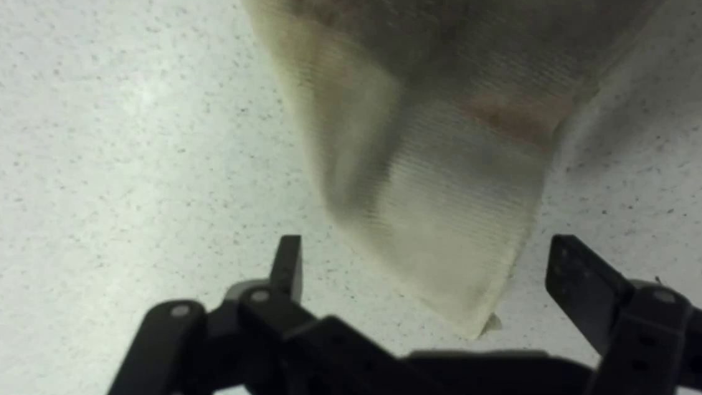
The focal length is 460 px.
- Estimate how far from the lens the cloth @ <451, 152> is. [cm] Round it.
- about 18 centimeters
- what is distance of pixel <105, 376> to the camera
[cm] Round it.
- about 26 centimeters
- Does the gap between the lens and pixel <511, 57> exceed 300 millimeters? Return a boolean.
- false
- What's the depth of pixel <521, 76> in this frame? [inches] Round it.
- about 6 inches
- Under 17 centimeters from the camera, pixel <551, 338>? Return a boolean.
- false
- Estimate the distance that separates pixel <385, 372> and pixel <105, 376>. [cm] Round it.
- about 25 centimeters
